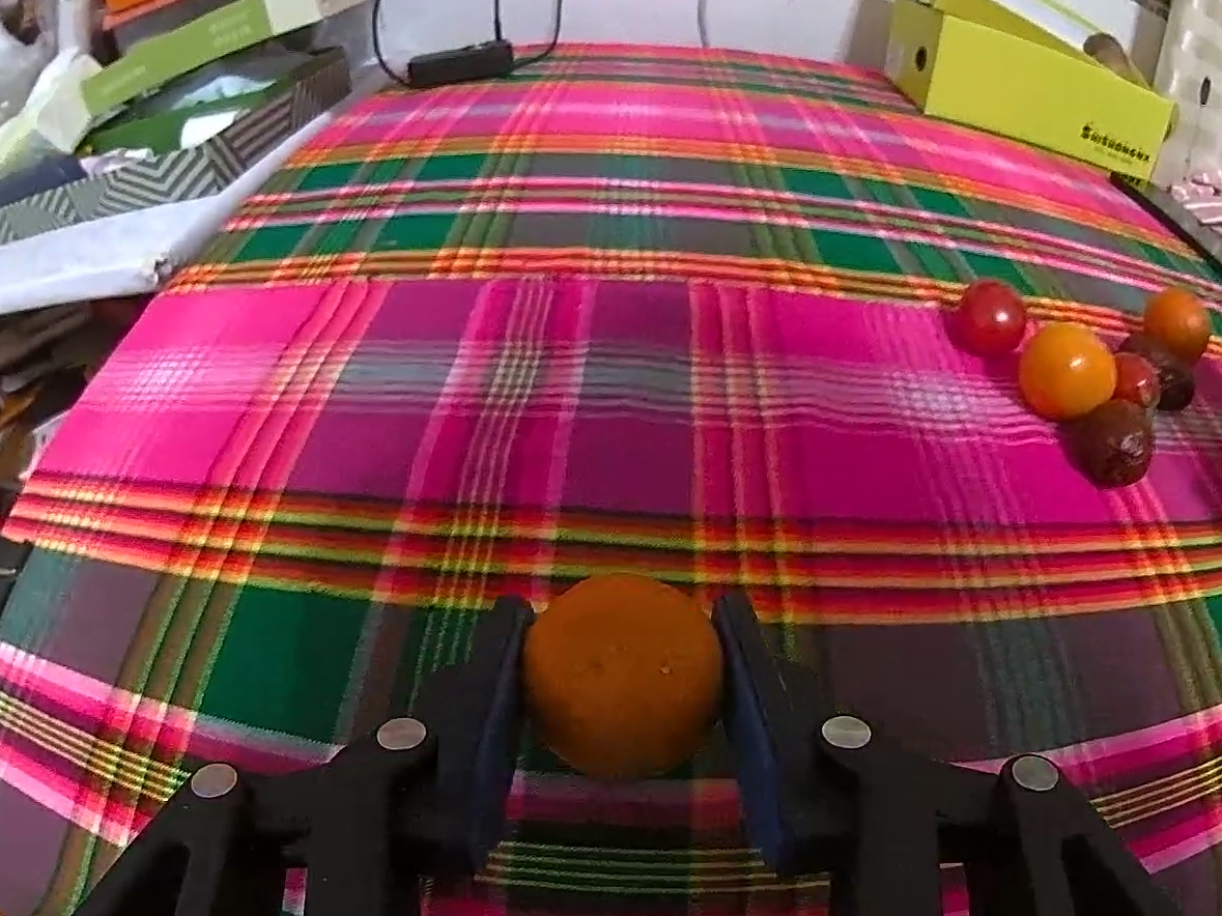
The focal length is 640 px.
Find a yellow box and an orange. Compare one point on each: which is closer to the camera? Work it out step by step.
Yellow box: pixel (997, 61), depth: about 39.6 cm
Orange: pixel (623, 669), depth: about 9.4 cm
Depths: 9.4 < 39.6
Closer: orange
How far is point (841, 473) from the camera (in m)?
0.17
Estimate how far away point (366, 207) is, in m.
0.28
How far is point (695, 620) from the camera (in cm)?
10.2
